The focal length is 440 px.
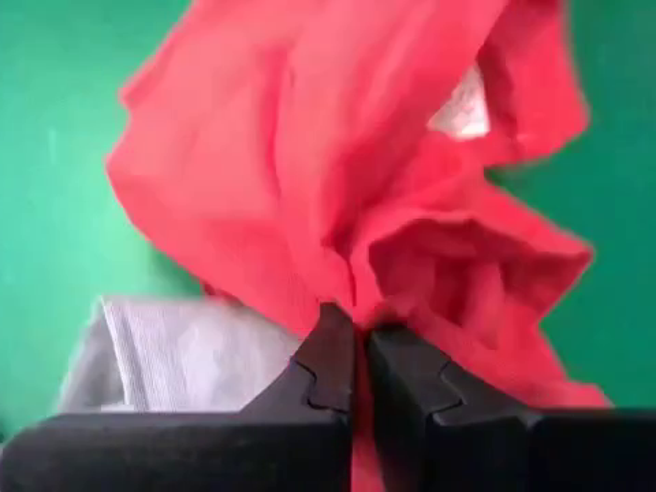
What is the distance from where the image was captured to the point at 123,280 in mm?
164

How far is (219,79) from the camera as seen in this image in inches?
5.84

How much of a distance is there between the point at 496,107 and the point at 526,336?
90 mm

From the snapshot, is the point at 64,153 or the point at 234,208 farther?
the point at 64,153

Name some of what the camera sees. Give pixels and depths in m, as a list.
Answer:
- red towel (342, 295): 0.107 m

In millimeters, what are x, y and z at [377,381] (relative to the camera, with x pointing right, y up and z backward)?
(9, -25, -83)

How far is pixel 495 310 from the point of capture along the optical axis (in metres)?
0.138

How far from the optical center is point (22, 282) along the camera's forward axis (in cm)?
15.8

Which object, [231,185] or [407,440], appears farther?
[231,185]

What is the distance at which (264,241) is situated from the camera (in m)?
0.123

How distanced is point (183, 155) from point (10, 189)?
0.092 m

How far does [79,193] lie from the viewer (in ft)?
0.582

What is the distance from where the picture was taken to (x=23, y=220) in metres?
0.169

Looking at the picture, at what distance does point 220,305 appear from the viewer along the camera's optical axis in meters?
0.143

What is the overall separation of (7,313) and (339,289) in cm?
12.7

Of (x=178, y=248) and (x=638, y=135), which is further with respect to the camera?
(x=638, y=135)

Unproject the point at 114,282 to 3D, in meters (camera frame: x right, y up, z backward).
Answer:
(-0.081, -0.014, -0.163)

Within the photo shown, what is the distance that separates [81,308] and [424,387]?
0.139 meters
